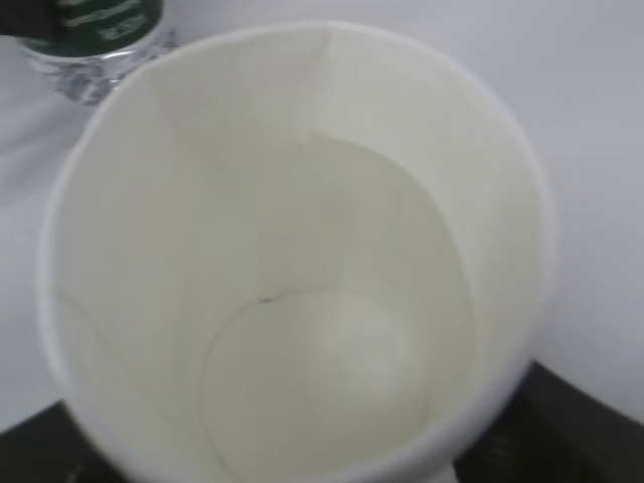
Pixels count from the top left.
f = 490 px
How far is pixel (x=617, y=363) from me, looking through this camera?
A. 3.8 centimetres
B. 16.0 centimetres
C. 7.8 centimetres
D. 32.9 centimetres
B

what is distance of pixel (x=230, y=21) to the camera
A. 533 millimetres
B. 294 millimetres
B

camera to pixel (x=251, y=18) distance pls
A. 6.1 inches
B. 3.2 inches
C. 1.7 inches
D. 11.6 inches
D

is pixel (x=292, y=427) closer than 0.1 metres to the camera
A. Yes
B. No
B

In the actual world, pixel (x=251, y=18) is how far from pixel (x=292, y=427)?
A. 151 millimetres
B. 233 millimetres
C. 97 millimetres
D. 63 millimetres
B

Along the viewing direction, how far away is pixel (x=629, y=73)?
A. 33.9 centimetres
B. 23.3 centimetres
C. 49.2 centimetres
B

